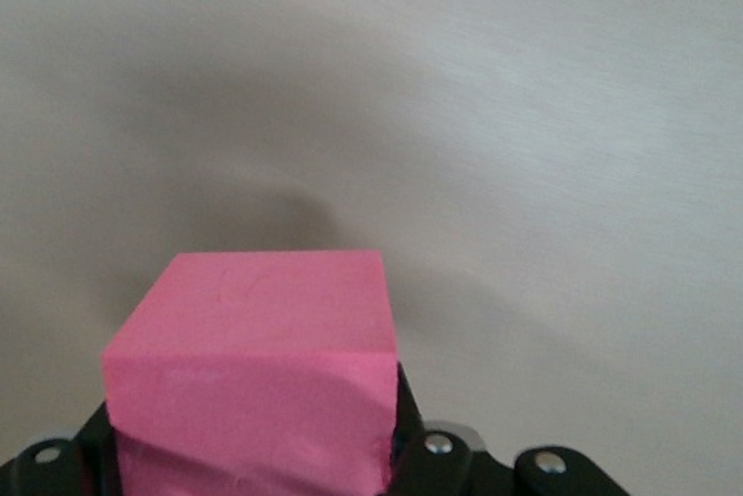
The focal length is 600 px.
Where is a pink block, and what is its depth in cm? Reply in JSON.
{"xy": [250, 367], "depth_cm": 11.5}
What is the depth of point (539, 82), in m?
0.208
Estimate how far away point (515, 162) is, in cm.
21.3
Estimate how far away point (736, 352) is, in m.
0.212
